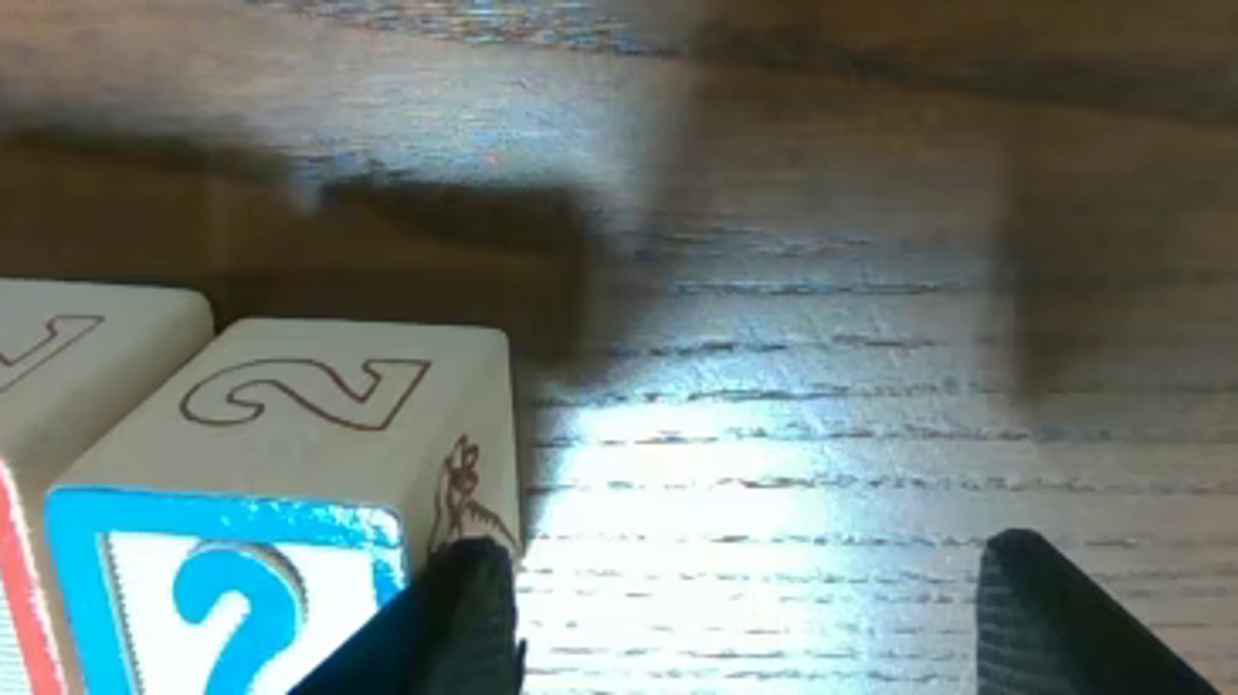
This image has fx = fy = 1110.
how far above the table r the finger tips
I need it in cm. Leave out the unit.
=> 2.1
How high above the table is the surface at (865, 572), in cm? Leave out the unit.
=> 0.0
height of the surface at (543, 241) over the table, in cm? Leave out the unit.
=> 0.0
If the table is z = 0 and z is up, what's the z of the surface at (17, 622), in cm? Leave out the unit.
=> 3.0
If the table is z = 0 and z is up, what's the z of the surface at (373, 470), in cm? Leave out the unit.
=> 2.4
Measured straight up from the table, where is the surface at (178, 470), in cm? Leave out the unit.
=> 2.6
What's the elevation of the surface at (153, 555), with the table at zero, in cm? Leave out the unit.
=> 2.9
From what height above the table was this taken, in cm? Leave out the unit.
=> 9.7
